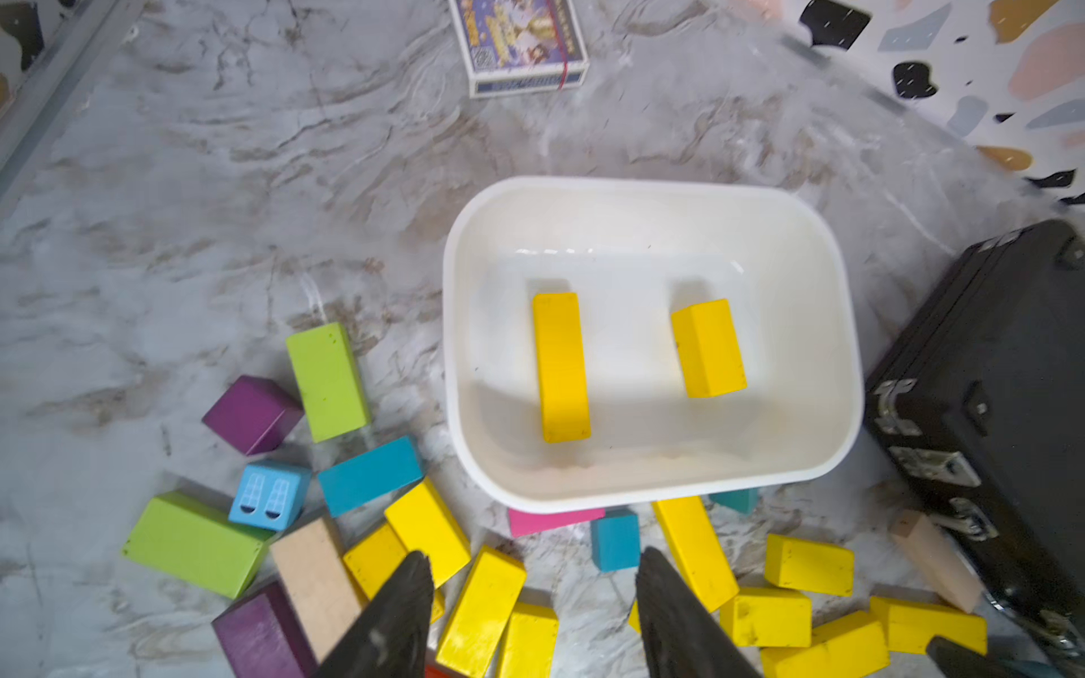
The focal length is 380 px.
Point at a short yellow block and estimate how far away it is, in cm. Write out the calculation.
Location: (808, 566)
Edge pixels: (766, 559), (853, 572)
Span in the image = √((853 − 766)² + (572 − 559)²) = 88 px
Physical span ≈ 6.3 cm
Distance = focal length × physical span ÷ span in the image = 380 × 6.3 ÷ 88 = 27.2 cm
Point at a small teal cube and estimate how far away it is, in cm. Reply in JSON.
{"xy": [273, 488], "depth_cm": 20.2}
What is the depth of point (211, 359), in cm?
21.9
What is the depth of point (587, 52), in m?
0.286
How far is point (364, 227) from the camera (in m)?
0.243
